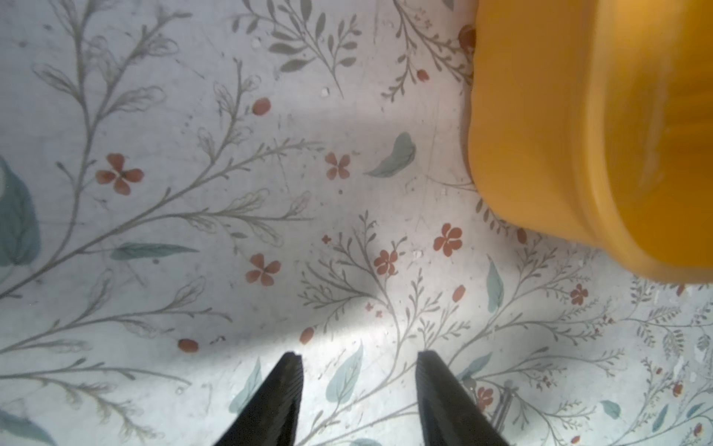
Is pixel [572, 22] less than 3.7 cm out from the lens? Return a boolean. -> False
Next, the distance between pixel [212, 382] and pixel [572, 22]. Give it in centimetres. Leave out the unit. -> 17
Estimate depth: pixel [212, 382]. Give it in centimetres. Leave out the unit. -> 11
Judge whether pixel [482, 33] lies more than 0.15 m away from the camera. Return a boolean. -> False
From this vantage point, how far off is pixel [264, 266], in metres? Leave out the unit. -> 0.11
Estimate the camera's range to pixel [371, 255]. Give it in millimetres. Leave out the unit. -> 122
